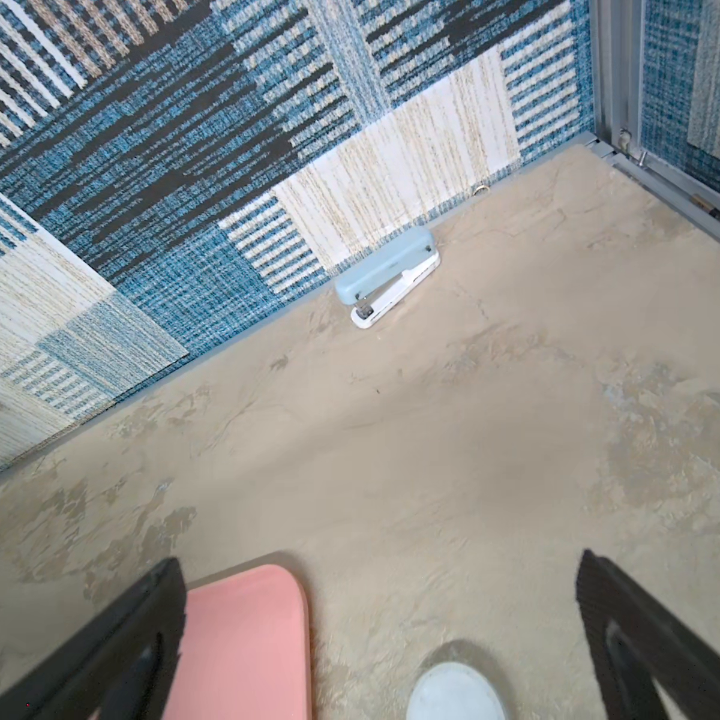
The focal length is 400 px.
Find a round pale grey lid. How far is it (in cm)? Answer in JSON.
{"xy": [458, 691], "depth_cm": 21.4}
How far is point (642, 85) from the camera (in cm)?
39.4
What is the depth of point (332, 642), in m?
0.260
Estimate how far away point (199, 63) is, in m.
0.350
